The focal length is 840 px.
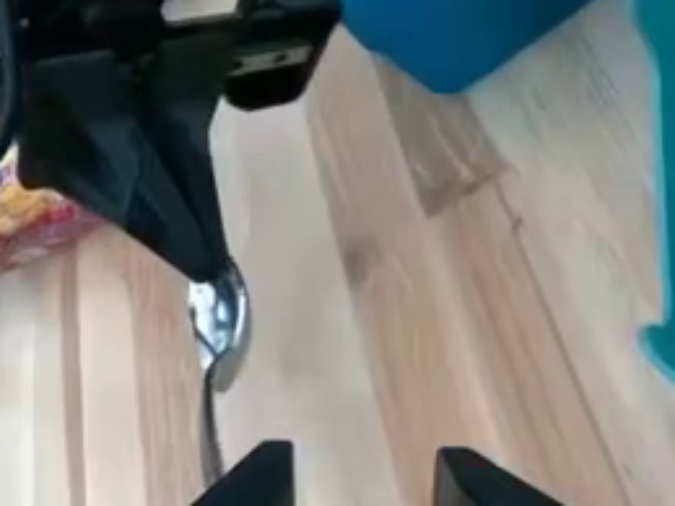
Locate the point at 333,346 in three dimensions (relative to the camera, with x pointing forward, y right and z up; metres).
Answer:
(0.363, -0.002, -0.041)

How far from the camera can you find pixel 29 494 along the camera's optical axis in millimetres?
449

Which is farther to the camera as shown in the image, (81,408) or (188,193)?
(81,408)

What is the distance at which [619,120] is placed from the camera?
32.6cm

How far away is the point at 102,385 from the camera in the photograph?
0.448 metres

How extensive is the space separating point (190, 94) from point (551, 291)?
146 mm

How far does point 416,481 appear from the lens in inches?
12.19

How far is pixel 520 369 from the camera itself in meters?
0.304

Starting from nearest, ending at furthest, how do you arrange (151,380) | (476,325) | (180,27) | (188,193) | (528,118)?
1. (188,193)
2. (180,27)
3. (476,325)
4. (528,118)
5. (151,380)

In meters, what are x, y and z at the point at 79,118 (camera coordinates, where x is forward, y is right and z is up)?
(0.263, -0.081, 0.042)

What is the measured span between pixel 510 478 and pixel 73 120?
21.2cm

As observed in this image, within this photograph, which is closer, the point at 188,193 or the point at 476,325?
the point at 188,193

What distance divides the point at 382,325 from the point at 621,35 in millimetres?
146

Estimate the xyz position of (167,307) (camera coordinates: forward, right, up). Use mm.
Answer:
(443, -91, -29)

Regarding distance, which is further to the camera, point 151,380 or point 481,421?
point 151,380

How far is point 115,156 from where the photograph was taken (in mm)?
267

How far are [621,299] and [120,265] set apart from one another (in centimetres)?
29.3

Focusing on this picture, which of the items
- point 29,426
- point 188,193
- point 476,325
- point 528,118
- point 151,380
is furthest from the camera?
point 29,426

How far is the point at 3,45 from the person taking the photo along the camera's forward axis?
0.253 m

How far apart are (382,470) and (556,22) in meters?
0.195

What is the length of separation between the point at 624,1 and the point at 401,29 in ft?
0.288

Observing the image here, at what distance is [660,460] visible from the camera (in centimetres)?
26.2

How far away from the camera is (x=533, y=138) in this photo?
34.6 centimetres
